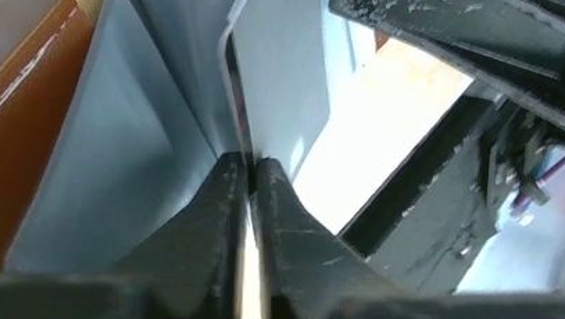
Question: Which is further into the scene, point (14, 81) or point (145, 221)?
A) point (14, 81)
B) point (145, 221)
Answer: B) point (145, 221)

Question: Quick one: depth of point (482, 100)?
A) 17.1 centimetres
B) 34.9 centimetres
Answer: B) 34.9 centimetres

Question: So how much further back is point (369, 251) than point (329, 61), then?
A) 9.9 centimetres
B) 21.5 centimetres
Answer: A) 9.9 centimetres

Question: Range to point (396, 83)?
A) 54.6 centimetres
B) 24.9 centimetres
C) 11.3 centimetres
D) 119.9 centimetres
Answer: B) 24.9 centimetres

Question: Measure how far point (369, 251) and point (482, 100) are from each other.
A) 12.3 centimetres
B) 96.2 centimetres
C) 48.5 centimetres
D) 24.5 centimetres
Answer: A) 12.3 centimetres

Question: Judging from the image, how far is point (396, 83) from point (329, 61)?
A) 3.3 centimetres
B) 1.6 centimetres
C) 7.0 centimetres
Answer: C) 7.0 centimetres

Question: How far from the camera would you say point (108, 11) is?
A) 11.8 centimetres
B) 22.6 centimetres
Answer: A) 11.8 centimetres

